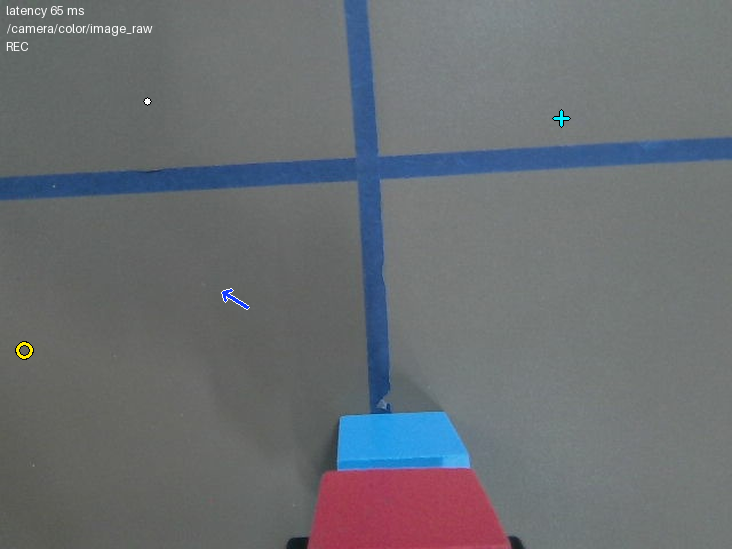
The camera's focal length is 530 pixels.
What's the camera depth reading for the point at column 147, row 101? 0.23 m.
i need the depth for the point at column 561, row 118 0.23 m.
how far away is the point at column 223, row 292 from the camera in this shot 0.24 m.
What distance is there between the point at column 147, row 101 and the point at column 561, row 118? 0.18 m.
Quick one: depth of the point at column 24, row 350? 0.24 m.
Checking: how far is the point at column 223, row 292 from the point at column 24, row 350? 0.09 m.
